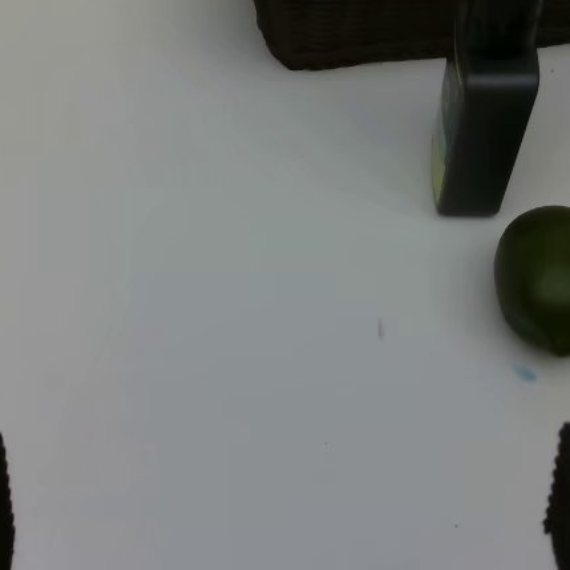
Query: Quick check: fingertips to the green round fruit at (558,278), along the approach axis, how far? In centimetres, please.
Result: 23.2 cm
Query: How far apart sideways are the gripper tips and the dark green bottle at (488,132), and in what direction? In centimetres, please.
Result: Right: 10.9 cm
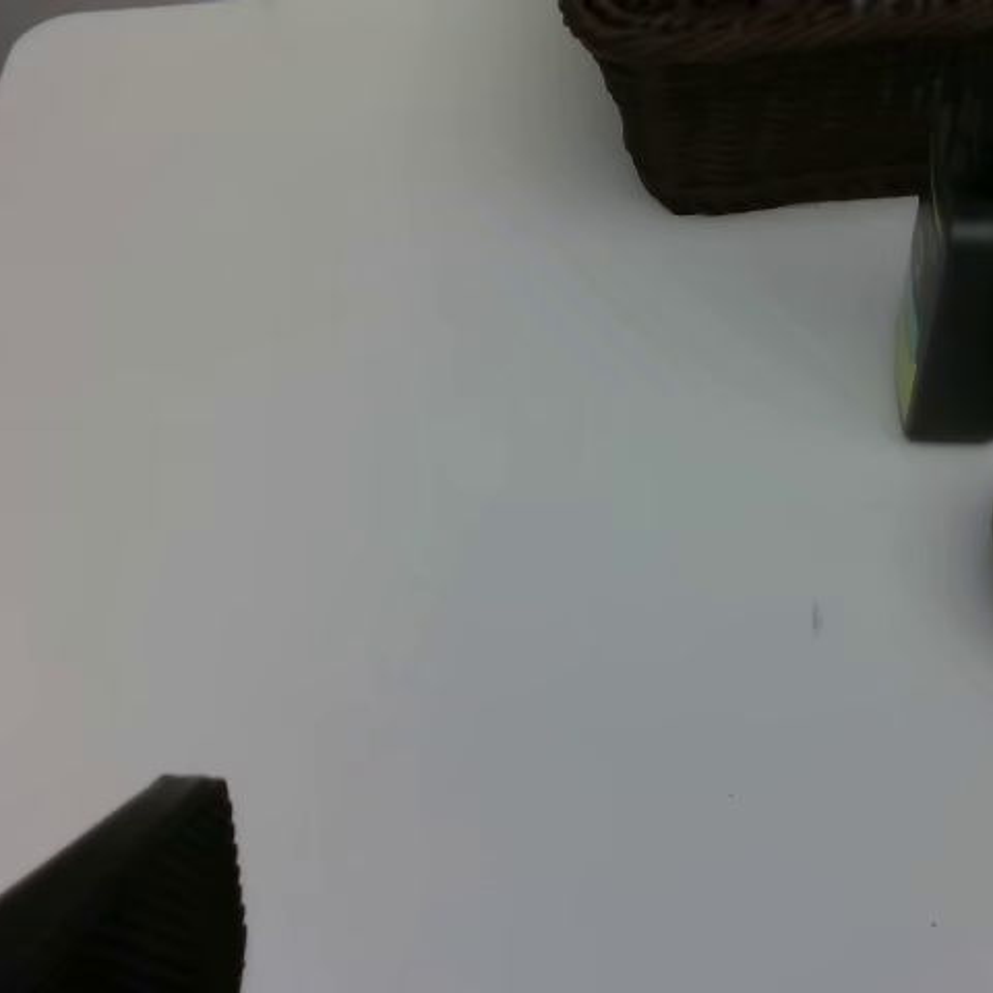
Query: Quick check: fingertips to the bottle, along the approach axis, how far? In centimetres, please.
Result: 27.9 cm
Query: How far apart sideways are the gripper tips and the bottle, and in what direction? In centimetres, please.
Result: Right: 10.8 cm
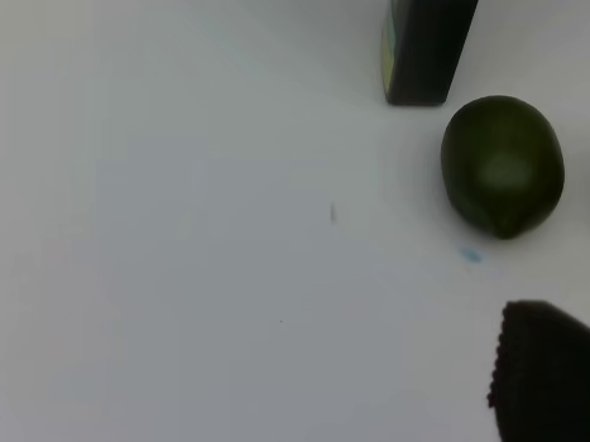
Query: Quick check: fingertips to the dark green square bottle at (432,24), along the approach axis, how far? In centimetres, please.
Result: 27.8 cm
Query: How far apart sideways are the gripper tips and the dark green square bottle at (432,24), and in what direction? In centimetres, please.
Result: Right: 10.8 cm
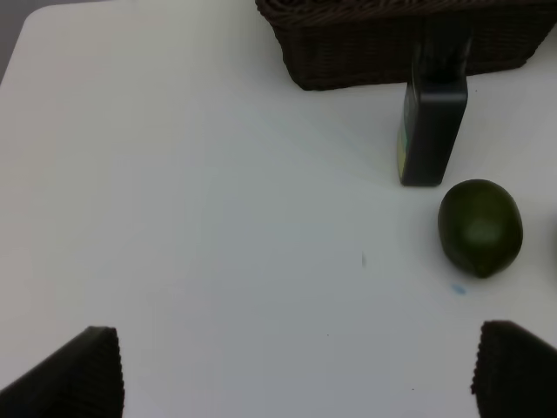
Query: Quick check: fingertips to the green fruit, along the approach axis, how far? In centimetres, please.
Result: 23.2 cm
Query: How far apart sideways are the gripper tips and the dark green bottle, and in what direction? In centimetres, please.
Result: Right: 10.7 cm
